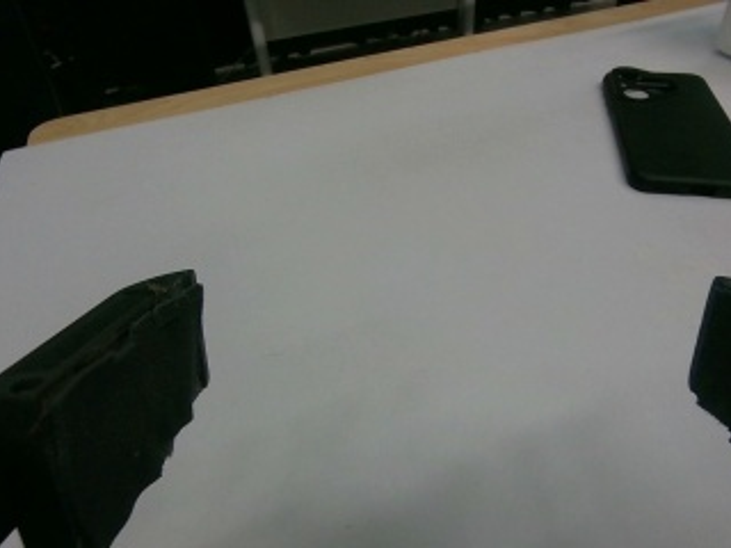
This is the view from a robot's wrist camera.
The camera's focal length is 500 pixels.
the surface at x=727, y=218 depth from viewpoint:
26.1 cm
the surface at x=478, y=117 camera distance:
36.7 cm
the surface at x=455, y=190 z-depth:
30.1 cm
far object the surface at x=423, y=151 vs the surface at x=604, y=494:
The surface at x=423, y=151
sensor-to-surface at x=716, y=62 distance:
40.9 cm
camera range to the surface at x=270, y=30:
162.4 cm
the surface at x=478, y=117 / the surface at x=423, y=151 distance:
6.4 cm
